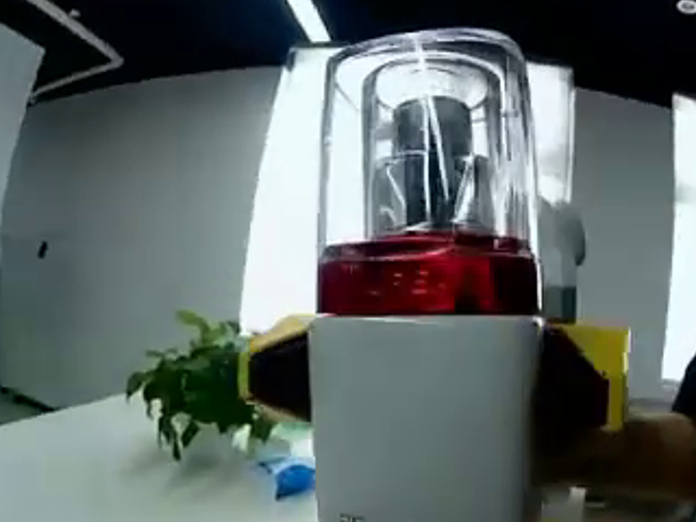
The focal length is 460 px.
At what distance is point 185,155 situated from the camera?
2863 millimetres

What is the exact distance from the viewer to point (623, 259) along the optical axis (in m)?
2.217

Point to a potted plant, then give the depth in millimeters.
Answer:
(199, 388), 966 millimeters

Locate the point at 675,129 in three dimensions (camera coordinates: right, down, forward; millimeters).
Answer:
(1951, -891, 2228)

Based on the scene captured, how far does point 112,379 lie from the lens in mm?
2769

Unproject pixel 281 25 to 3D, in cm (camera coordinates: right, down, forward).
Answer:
(-50.0, -159.0, 280.3)

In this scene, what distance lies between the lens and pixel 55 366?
2.888m

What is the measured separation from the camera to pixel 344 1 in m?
2.502

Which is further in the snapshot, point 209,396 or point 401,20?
point 401,20

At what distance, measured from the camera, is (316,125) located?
9.022 feet

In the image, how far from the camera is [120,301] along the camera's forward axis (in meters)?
2.818

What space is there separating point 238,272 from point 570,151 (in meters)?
2.054

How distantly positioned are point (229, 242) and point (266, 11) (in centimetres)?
152.0

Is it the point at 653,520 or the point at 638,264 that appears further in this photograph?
the point at 638,264

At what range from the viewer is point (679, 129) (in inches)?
87.42

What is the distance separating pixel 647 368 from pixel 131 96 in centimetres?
389.6

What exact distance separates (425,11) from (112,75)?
242.8cm

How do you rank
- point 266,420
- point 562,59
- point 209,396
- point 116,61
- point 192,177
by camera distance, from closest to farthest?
1. point 209,396
2. point 266,420
3. point 562,59
4. point 192,177
5. point 116,61
